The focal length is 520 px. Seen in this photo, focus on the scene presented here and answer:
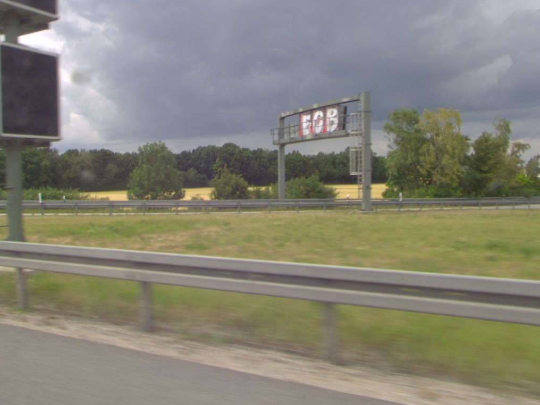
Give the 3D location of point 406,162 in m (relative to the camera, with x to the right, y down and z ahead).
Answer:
(14.27, -4.12, 57.29)

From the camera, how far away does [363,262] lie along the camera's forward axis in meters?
11.7

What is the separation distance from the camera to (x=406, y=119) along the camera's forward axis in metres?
58.3

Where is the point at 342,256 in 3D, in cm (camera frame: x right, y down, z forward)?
(163, 120, 1236)

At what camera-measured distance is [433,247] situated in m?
14.2

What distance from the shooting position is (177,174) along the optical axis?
4613 cm

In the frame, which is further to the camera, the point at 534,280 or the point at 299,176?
the point at 299,176

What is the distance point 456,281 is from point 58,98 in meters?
7.78

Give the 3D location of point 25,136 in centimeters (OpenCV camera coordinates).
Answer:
(-444, -114, 904)

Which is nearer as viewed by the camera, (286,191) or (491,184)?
(286,191)

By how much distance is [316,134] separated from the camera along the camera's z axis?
37.5 metres

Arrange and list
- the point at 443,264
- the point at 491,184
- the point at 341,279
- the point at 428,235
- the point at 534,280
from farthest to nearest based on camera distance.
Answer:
1. the point at 491,184
2. the point at 428,235
3. the point at 443,264
4. the point at 534,280
5. the point at 341,279

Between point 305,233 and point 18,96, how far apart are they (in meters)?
11.3

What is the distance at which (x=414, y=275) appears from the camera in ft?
32.6

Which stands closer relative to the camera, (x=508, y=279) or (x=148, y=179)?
(x=508, y=279)

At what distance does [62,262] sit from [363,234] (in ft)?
43.1

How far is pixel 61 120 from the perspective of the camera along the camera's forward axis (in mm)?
9539

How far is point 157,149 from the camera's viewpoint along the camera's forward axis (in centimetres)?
4513

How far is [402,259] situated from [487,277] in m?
2.13

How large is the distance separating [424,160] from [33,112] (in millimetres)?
51448

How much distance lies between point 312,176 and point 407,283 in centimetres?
3818

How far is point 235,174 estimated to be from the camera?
4464 centimetres

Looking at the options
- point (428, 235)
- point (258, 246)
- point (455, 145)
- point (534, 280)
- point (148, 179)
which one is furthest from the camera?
point (455, 145)
